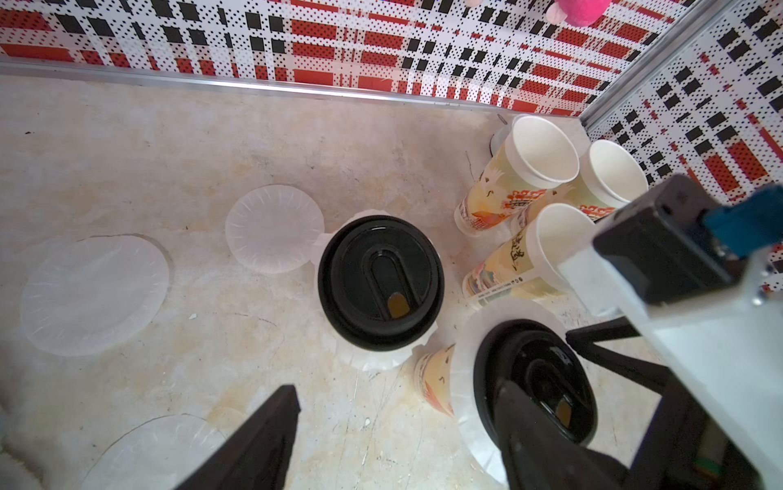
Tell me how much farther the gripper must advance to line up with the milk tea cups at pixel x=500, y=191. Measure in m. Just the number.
0.270

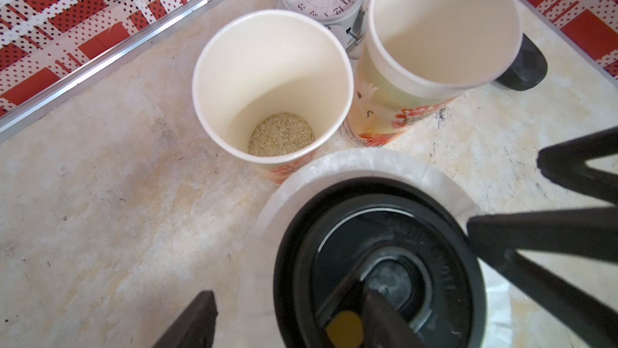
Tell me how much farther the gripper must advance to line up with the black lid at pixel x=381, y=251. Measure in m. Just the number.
0.011

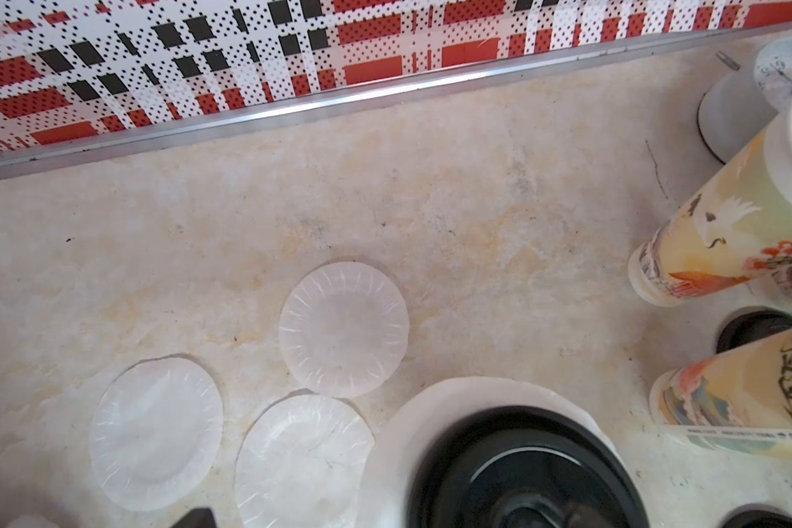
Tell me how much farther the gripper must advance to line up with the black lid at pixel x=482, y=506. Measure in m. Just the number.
0.027

